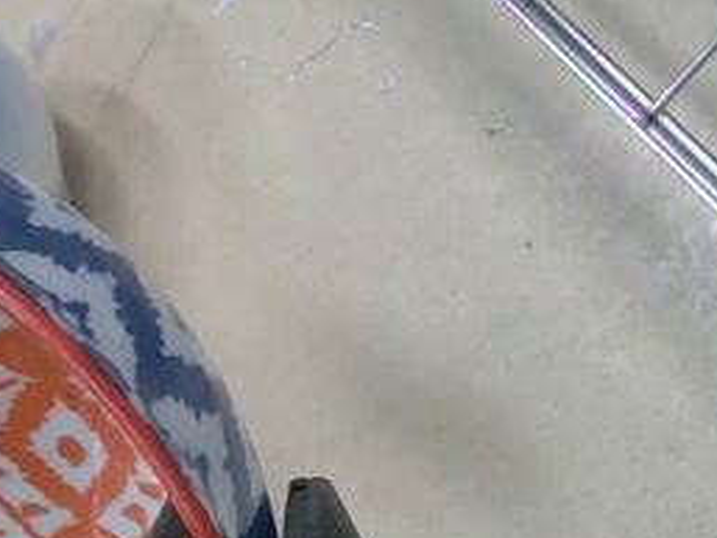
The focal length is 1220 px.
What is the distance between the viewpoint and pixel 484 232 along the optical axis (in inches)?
11.43

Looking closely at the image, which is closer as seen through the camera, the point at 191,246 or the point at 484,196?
the point at 484,196

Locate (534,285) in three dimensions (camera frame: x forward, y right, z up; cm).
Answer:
(28.0, 3.9, -0.4)

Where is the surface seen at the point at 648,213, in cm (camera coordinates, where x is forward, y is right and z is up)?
(26.7, 6.2, 1.1)

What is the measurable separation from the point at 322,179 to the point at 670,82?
0.094 m

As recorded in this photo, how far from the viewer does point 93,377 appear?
0.101m

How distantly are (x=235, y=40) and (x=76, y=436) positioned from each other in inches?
8.65

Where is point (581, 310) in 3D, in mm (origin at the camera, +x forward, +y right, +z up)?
(271, 48, -10)

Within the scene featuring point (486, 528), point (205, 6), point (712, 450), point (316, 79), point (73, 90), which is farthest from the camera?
point (73, 90)

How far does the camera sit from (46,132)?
1.144 feet

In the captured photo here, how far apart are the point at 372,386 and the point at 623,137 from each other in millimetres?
83

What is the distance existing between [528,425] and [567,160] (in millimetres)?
61

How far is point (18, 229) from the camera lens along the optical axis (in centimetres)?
10.8

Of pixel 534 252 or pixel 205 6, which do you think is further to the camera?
pixel 205 6

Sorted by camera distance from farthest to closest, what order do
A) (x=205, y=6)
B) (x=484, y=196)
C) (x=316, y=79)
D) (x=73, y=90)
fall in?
(x=73, y=90) > (x=205, y=6) > (x=316, y=79) > (x=484, y=196)

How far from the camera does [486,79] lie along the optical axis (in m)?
0.299

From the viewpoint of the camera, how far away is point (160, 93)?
369 mm

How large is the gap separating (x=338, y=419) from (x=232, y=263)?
2.35 inches

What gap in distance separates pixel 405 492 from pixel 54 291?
193 millimetres

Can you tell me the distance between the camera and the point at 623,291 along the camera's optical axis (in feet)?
0.874

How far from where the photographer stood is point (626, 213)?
270mm

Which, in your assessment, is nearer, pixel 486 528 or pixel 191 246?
pixel 486 528

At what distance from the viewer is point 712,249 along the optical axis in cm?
25.7
